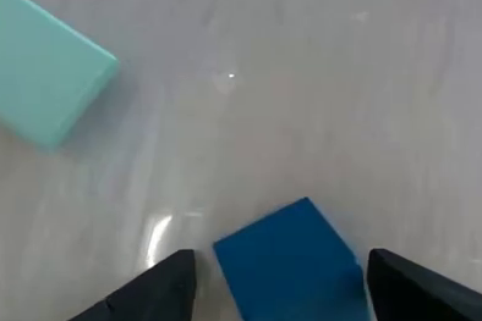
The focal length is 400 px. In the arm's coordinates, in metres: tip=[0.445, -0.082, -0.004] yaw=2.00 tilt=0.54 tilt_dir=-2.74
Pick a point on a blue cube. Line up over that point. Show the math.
Blue cube: at (292, 286)
Going straight down, the gripper lands at: (292, 270)
Offset right in the picture ≈ -0.001 m
Offset up in the picture ≈ -0.004 m
Picture right, in the arm's axes = (cos(yaw), sin(yaw)) = (cos(2.00), sin(2.00)) = (-0.416, 0.909)
Picture up, in the arm's axes = (-sin(yaw), cos(yaw)) = (-0.909, -0.416)
Move = offset right × picture right + offset up × picture up = -0.001 × (-0.416, 0.909) + (-0.004) × (-0.909, -0.416) = (0.004, 0.001) m
Target = tip + move = (0.445, -0.082) + (0.004, 0.001) = (0.449, -0.081) m
Distance to move = √(0.004² + 0.001²) = 0.004 m
Lined up before moving (within 0.02 m)? 0.004 < 0.02, so yes
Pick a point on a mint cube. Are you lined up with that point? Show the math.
Mint cube: at (27, 65)
Going straight down, the gripper lands at: (292, 270)
Offset right in the picture ≈ -0.067 m
Offset up in the picture ≈ 0.050 m
Picture right, in the arm's axes = (cos(yaw), sin(yaw)) = (cos(2.00), sin(2.00)) = (-0.416, 0.909)
Picture up, in the arm's axes = (-sin(yaw), cos(yaw)) = (-0.909, -0.416)
Move = offset right × picture right + offset up × picture up = -0.067 × (-0.416, 0.909) + 0.050 × (-0.909, -0.416) = (-0.018, -0.082) m
Target = tip + move = (0.445, -0.082) + (-0.018, -0.082) = (0.427, -0.164) m
Distance to move = √((-0.018)² + (-0.082)²) = 0.084 m
Lined up (within 0.02 m)? 0.084 ≥ 0.02, so no
